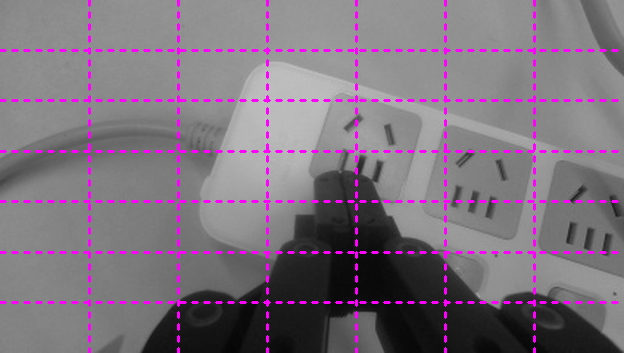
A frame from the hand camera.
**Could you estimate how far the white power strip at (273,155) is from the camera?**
11.5 centimetres.

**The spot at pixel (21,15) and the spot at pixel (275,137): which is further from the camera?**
The spot at pixel (21,15).

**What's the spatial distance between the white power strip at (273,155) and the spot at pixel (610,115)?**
15.9 centimetres.

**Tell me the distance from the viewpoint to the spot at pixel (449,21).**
15.5 centimetres.

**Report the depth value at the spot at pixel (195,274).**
13.7 centimetres.

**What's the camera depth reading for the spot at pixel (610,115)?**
14.9 centimetres.

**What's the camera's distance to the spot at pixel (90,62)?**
15.0 centimetres.

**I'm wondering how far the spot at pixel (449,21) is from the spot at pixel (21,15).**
20.6 centimetres.

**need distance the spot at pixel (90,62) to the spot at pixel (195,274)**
11.1 centimetres.

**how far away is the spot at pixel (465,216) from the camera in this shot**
11.2 centimetres.

